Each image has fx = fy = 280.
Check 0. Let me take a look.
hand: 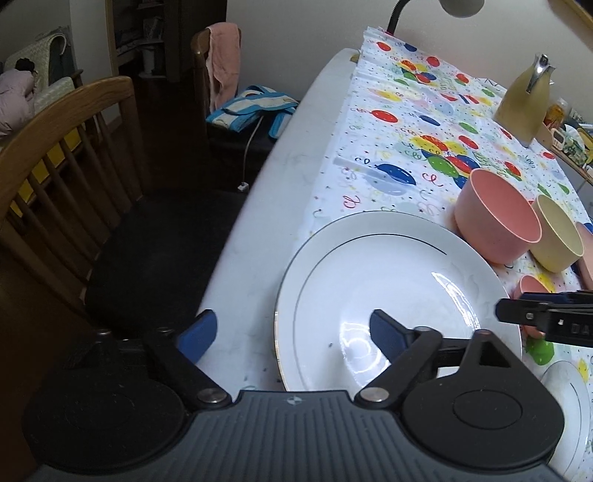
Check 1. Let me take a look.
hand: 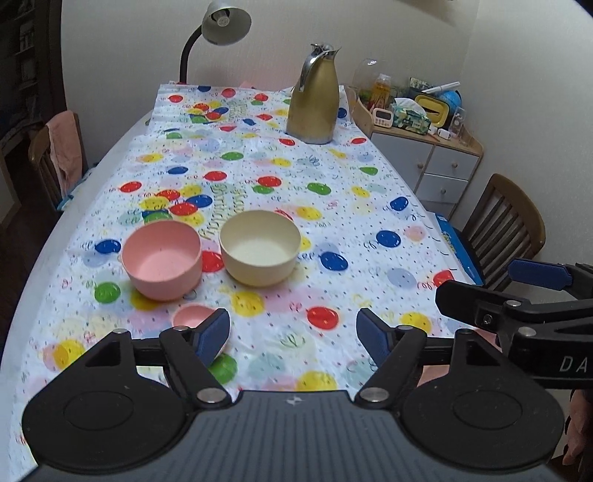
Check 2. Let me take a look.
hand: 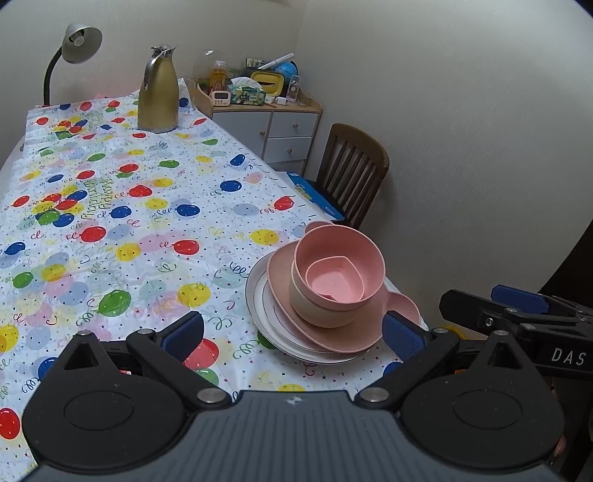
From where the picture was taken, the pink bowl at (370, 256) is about 0.343 meters away.
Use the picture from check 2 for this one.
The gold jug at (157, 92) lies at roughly 0.656 meters from the camera.
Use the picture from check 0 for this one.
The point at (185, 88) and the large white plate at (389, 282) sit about 2.500 meters from each other.
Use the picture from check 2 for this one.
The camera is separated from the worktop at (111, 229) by 0.410 meters.
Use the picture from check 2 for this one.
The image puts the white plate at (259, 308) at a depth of 0.353 meters.
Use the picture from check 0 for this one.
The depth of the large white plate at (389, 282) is 0.209 meters.
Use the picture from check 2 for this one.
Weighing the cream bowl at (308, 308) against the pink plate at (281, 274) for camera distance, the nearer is the cream bowl.
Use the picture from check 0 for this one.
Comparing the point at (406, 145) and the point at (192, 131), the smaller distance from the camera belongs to the point at (406, 145).
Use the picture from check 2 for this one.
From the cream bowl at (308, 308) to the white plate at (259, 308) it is 0.070 meters.
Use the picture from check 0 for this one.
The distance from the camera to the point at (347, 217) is 0.207 meters.
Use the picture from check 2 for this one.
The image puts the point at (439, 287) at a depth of 1.053 meters.
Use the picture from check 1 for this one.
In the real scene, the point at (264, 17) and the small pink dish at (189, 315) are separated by 1.044 meters, point to point.
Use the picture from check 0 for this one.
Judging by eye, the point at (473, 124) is 0.500 meters from the camera.
